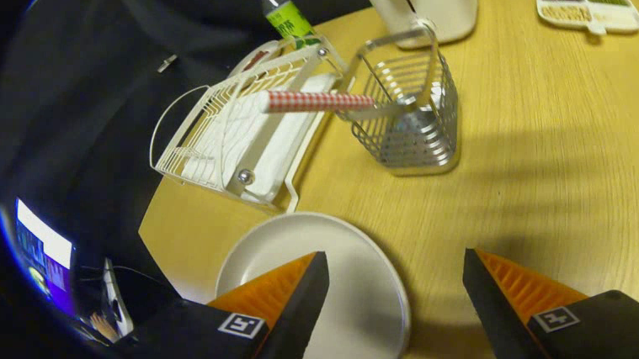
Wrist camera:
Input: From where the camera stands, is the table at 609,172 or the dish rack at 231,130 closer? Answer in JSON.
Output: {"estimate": "table"}
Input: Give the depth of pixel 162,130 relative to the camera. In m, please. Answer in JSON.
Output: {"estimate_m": 0.982}
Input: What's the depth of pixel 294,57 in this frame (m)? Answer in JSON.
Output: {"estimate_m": 0.387}
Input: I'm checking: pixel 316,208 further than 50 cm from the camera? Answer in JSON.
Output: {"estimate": false}
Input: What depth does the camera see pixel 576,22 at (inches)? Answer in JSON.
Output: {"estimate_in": 6.6}
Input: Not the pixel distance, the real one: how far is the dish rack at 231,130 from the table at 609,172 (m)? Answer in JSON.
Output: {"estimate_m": 0.612}
